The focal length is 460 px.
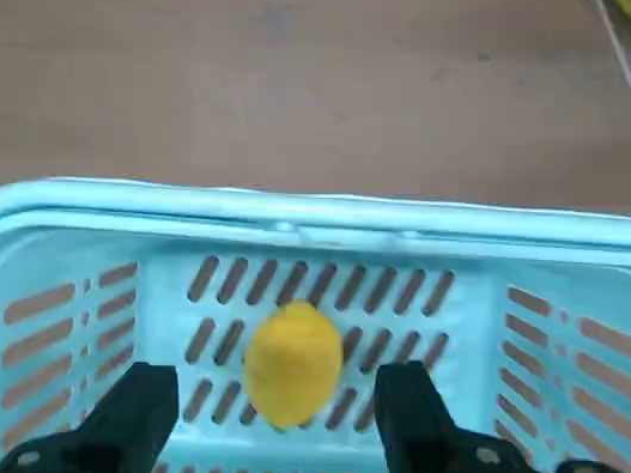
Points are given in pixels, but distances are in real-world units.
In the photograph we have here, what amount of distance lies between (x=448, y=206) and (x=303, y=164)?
187 millimetres

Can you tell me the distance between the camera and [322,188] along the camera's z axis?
34.0cm

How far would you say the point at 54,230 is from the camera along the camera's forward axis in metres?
0.174

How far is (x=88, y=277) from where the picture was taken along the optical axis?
10.02 inches

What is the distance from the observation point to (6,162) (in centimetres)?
33.5

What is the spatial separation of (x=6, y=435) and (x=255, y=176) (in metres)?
0.211

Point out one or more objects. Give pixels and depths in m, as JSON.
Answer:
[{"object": "yellow fruit", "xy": [292, 362], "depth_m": 0.295}]

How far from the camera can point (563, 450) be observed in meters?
0.261

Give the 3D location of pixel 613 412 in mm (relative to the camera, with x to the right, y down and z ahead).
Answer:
(145, 85, 227)

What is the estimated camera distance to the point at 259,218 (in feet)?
0.532

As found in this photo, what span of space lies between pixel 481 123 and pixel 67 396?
1.045 feet

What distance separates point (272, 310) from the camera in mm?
347

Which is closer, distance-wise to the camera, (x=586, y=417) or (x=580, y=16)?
(x=586, y=417)

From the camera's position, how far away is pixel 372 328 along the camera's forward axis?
0.349 meters

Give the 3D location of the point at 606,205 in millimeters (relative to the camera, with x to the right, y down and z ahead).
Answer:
(216, -23, 344)

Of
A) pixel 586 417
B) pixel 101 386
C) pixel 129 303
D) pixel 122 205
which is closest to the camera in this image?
pixel 122 205

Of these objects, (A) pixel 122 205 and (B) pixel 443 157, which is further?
(B) pixel 443 157

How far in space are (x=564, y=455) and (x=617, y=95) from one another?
9.87 inches
